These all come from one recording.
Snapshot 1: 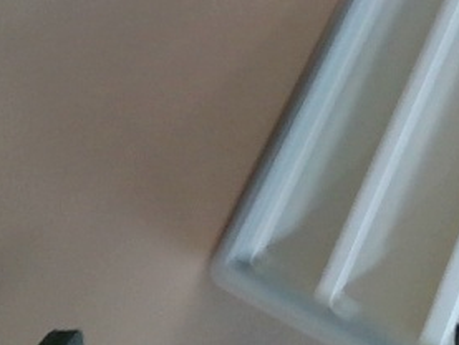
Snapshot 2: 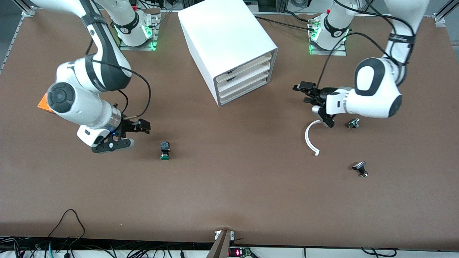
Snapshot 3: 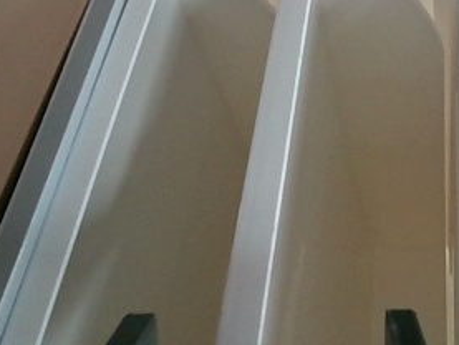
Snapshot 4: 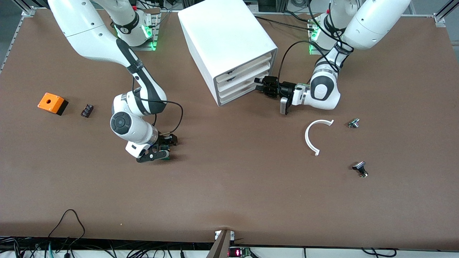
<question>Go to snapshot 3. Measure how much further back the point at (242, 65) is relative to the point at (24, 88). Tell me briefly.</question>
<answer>By about 7.3 centimetres.</answer>
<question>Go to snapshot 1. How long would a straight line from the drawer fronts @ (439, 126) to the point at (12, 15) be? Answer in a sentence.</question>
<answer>It's about 23.5 centimetres.</answer>
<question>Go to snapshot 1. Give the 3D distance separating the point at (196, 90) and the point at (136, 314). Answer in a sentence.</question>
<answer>That's roughly 13.1 centimetres.</answer>
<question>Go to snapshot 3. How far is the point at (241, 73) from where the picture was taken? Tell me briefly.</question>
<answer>Approximately 29.6 centimetres.</answer>
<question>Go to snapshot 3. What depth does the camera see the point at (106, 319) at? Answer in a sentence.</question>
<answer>I'd estimate 21.4 centimetres.</answer>
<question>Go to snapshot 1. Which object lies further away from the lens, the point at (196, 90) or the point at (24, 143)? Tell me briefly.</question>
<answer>The point at (196, 90), by depth.</answer>
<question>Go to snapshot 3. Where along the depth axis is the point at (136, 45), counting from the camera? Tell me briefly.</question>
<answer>23.8 centimetres from the camera.</answer>
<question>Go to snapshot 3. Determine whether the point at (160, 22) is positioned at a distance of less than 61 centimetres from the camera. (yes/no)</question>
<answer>Yes.</answer>
